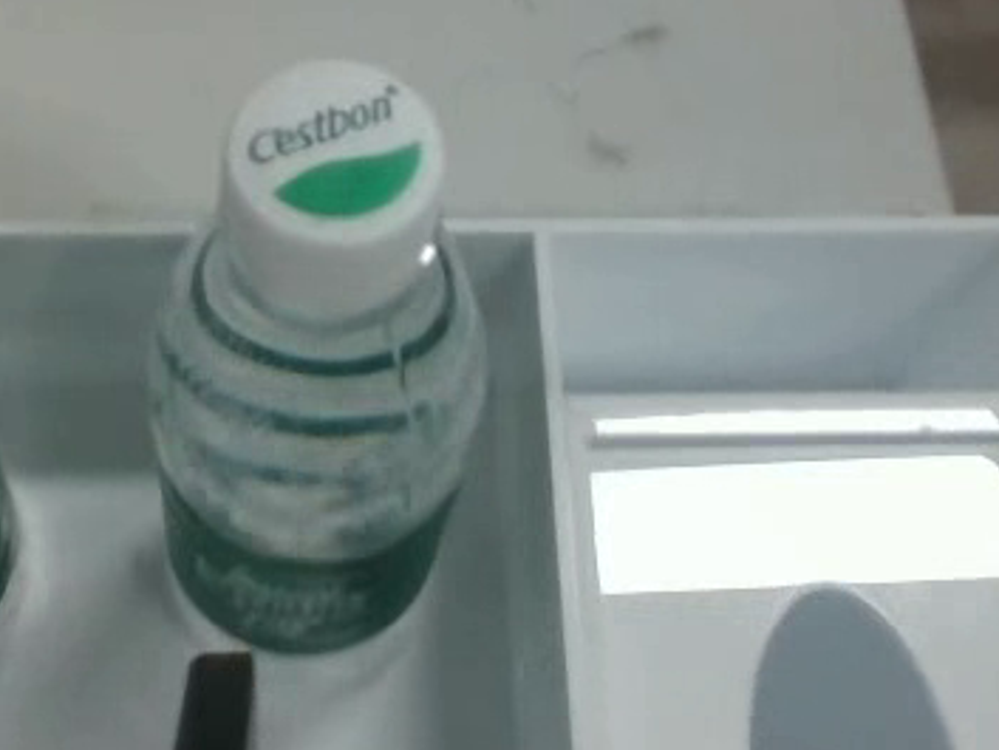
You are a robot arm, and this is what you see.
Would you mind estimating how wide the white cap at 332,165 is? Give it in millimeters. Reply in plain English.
The real width of the white cap at 332,165 is roughly 30 mm.

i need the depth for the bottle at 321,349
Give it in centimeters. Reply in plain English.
In this image, the depth of the bottle at 321,349 is roughly 26.3 cm.

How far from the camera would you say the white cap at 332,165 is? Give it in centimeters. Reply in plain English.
The camera is separated from the white cap at 332,165 by 23.8 cm.

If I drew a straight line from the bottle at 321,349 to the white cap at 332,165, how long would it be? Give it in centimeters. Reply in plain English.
The 3D distance between the bottle at 321,349 and the white cap at 332,165 comes to 3.6 cm.

